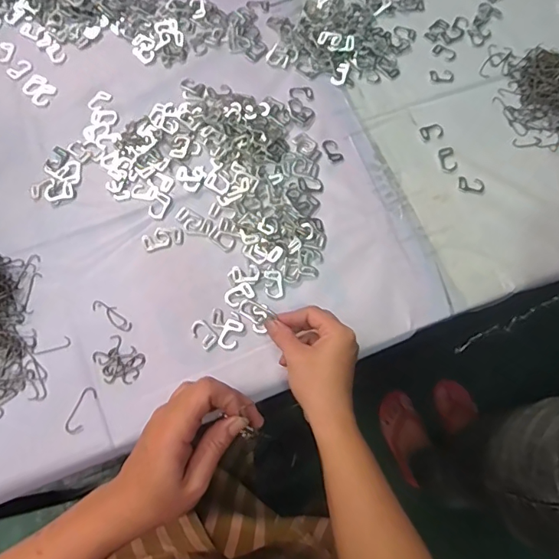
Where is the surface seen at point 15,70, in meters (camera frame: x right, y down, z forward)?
(-0.339, -0.268, 0.599)

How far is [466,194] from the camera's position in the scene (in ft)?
1.79

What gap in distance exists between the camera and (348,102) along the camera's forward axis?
0.59m

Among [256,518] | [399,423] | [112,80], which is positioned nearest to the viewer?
[256,518]

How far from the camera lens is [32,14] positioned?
62.2 cm

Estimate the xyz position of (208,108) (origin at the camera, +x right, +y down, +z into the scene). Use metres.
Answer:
(-0.087, -0.211, 0.576)

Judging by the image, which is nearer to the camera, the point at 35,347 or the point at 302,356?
the point at 302,356

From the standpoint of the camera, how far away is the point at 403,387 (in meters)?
1.31

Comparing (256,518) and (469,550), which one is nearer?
(256,518)

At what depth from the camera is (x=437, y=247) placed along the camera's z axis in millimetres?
523

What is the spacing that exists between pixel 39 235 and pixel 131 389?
0.678 feet

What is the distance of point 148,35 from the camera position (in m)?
0.62

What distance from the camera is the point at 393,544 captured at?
1.171 feet

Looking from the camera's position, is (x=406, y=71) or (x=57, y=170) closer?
(x=57, y=170)

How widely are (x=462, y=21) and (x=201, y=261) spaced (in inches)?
19.22

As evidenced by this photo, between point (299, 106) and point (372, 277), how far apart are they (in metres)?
0.24

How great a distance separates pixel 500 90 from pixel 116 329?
21.74 inches

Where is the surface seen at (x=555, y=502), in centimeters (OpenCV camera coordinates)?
(27.6, 22.3, 46.7)

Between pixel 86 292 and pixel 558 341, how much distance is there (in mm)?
1027

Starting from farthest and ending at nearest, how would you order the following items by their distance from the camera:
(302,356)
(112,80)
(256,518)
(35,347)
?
(112,80) → (256,518) → (35,347) → (302,356)

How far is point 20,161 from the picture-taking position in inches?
21.71

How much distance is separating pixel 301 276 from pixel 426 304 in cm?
13.8

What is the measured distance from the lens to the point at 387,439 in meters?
1.21
